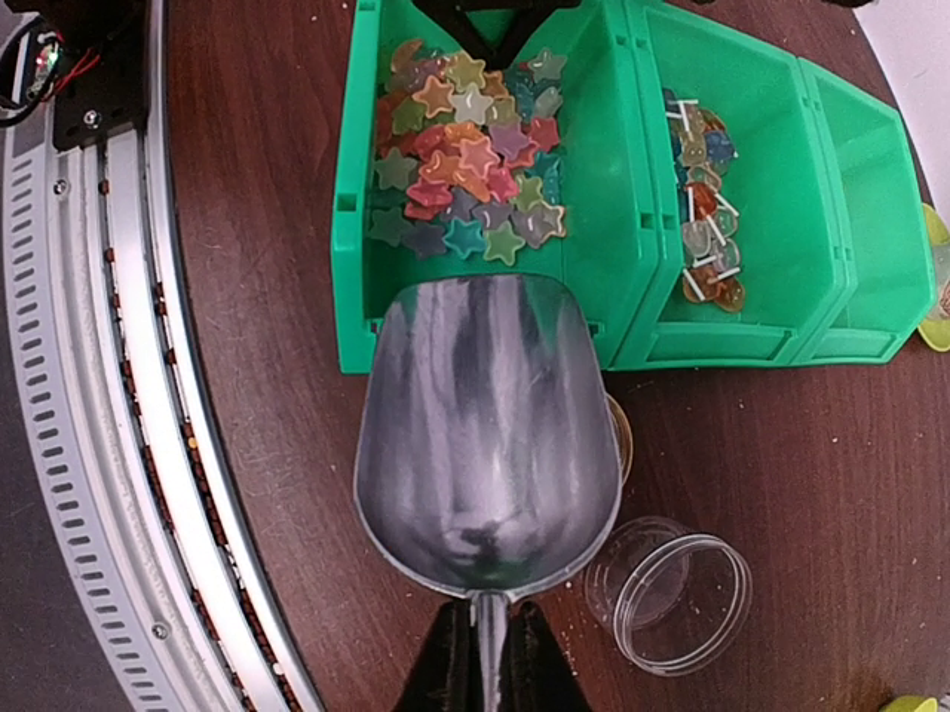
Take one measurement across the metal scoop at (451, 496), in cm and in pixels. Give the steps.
True span ≈ 5.6 cm
Edge pixels: (356, 504), (619, 482)
Span in pixels = √((619 − 356)² + (504 − 482)²) = 264 px
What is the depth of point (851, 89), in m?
0.236
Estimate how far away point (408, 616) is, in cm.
26.1
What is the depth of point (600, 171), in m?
0.213
